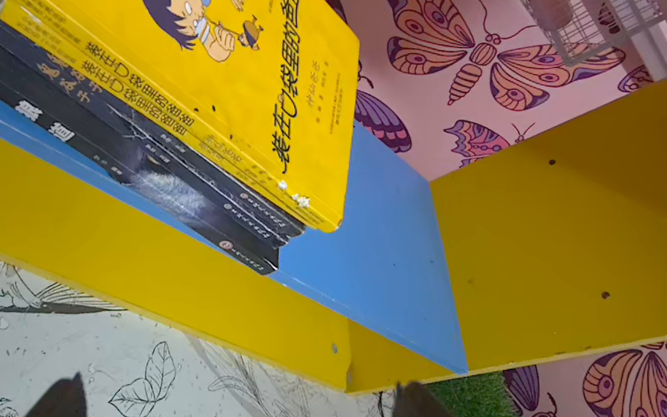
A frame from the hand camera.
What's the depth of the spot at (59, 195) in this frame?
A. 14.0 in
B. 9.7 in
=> A
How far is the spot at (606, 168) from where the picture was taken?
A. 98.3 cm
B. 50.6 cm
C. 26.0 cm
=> B
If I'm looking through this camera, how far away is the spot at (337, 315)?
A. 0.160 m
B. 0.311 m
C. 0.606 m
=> C
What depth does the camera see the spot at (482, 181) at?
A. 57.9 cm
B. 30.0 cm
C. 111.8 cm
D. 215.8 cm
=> A
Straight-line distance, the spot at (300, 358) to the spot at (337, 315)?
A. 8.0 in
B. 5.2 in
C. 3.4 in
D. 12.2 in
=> C
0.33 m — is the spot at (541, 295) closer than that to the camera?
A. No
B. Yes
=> A
